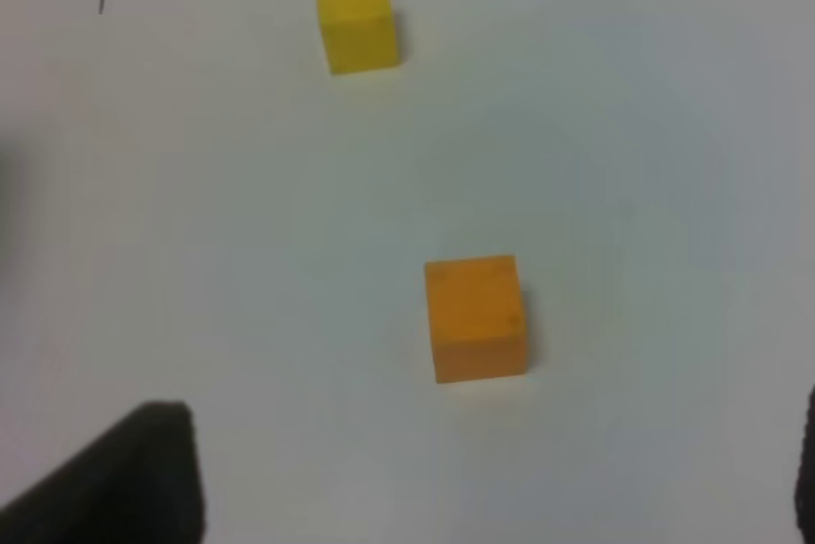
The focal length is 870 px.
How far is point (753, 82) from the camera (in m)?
0.493
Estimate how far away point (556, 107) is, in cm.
48.2
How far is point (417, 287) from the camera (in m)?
0.410
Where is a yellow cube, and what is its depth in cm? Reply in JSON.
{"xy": [358, 19], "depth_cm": 46.9}
